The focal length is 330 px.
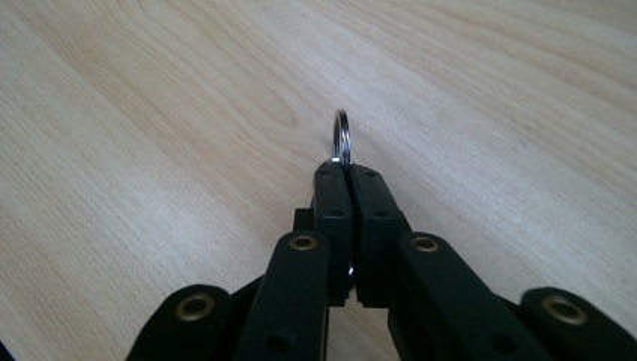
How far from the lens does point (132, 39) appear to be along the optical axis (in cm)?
14.9

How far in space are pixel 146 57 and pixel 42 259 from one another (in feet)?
0.30

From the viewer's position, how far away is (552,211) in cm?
11.5

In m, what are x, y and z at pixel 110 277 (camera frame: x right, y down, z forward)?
(-0.078, 0.037, 0.122)

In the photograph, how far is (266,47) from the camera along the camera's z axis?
0.465ft

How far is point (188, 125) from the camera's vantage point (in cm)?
13.6

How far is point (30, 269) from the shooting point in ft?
0.41

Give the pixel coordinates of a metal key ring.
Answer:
(341, 136)

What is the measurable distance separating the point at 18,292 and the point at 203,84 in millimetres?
107

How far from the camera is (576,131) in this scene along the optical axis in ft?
0.40

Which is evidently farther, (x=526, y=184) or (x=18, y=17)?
(x=18, y=17)

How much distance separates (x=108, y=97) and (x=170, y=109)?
30 millimetres

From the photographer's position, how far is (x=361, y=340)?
10.9 centimetres

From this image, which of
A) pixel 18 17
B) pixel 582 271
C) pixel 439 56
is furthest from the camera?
pixel 18 17

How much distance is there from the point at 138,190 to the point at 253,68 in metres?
0.07

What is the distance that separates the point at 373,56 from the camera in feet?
0.45

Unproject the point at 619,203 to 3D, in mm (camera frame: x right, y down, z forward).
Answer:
(106, 8, 114)

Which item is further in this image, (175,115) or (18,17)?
(18,17)
